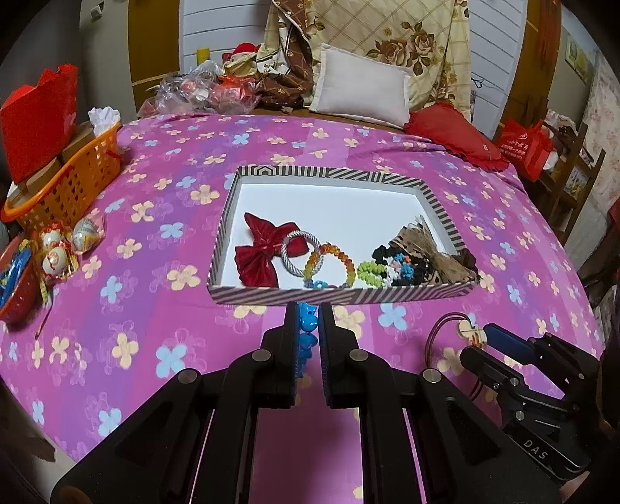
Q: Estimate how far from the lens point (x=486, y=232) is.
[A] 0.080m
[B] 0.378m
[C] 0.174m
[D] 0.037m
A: B
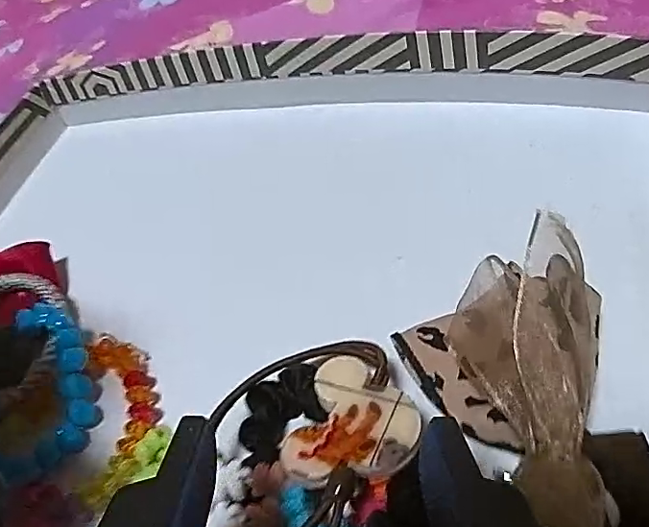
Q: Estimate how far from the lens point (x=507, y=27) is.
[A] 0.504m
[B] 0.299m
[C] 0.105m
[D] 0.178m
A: B
